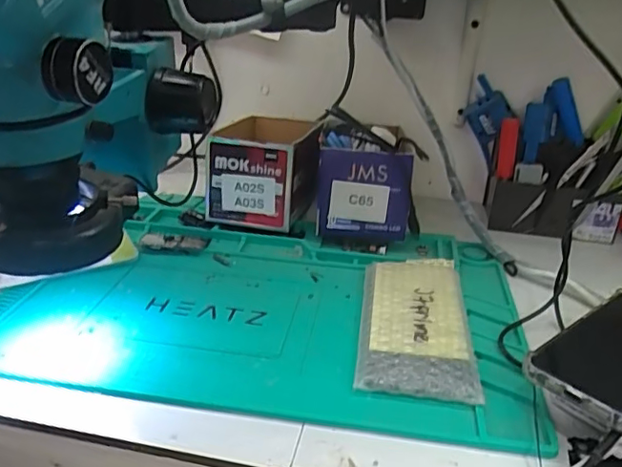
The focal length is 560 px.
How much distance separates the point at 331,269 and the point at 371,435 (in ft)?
0.706

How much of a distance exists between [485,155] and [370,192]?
0.205 metres

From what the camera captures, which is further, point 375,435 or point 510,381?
point 510,381

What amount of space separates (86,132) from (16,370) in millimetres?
193

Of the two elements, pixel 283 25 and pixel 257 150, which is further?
pixel 257 150

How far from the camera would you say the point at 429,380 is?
399 mm

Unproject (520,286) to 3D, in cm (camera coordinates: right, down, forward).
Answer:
(21.4, 5.4, 57.5)

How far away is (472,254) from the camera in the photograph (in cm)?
60.2

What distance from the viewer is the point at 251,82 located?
74.9cm

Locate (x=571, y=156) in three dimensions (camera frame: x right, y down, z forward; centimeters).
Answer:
(28.6, -8.5, 61.7)

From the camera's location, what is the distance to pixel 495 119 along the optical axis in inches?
26.21

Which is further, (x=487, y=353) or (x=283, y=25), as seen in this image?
(x=283, y=25)

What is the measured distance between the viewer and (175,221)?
2.109ft

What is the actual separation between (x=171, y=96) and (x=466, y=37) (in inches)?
15.10

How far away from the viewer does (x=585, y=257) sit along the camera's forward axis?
0.656 metres

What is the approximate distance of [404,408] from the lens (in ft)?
1.270

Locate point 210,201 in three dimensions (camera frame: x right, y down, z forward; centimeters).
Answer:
(-10.9, -3.5, 60.7)

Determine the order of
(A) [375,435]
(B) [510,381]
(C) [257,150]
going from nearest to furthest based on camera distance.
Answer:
(A) [375,435], (B) [510,381], (C) [257,150]

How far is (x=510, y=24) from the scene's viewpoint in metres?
0.622

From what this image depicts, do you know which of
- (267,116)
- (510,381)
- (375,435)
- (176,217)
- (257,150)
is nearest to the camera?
(375,435)

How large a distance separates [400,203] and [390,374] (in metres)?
0.231

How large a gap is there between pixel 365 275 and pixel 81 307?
10.08 inches

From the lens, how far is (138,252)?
1.867 ft
